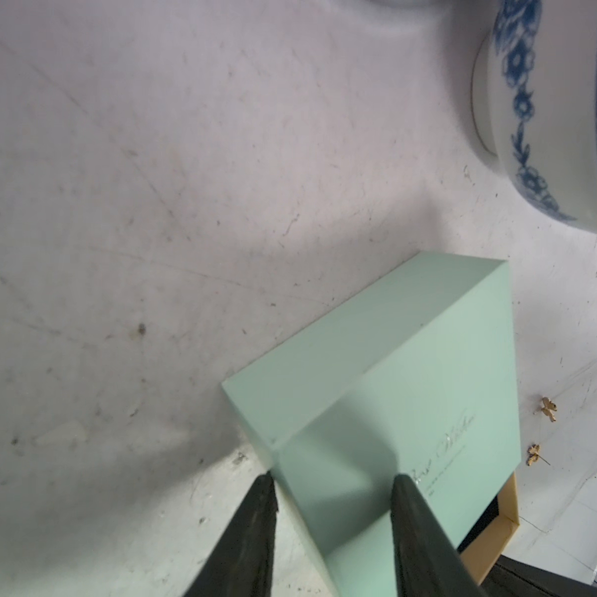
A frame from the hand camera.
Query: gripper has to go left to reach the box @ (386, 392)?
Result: No
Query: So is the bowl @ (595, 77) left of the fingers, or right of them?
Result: Aligning the TCP with the bowl @ (595, 77) requires a shift to the right.
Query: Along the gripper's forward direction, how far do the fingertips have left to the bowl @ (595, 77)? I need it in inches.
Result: The along-axis distance from the fingertips to the bowl @ (595, 77) works out to 1.2 in.
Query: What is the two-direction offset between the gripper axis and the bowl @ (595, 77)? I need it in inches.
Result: To line the gripper up with the bowl @ (595, 77) in its own frame, it should move 2.6 in to the right and 3.8 in up.
